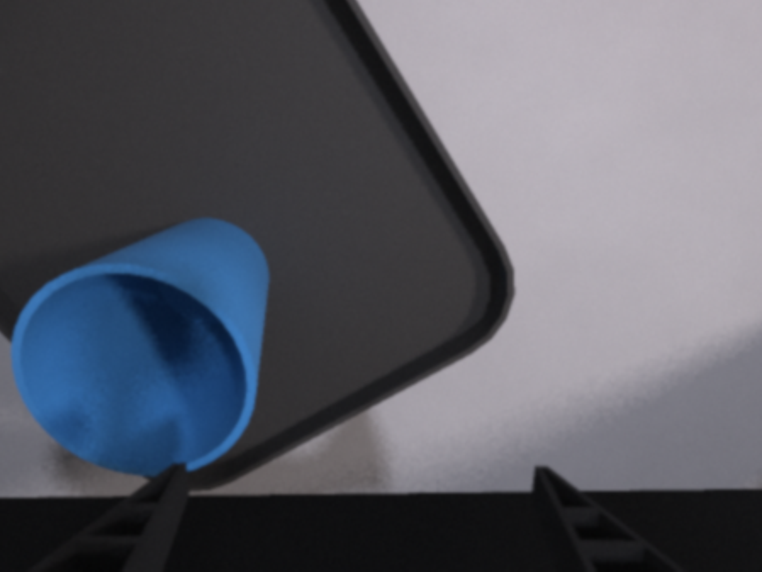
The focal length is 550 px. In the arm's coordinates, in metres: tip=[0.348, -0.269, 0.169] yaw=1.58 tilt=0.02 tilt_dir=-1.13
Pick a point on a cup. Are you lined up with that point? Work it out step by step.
Cup: at (148, 350)
Spot straight below the gripper: (366, 271)
Gap right in the picture ≈ -0.094 m
Gap up in the picture ≈ -0.024 m
Picture right, in the arm's axes = (cos(yaw), sin(yaw)) = (cos(1.58), sin(1.58)) = (-0.009, 1.000)
Picture up, in the arm's axes = (-sin(yaw), cos(yaw)) = (-1.000, -0.009)
Move = gap right · picture right + gap up · picture up = -0.094 · (-0.009, 1.000) + (-0.024) · (-1.000, -0.009) = (0.025, -0.094) m
Target = tip + move = (0.348, -0.269) + (0.025, -0.094) = (0.373, -0.363) m
Distance to move = √(0.025² + (-0.094)²) = 0.097 m
Lined up (within 0.02 m)? 0.097 ≥ 0.02, so no
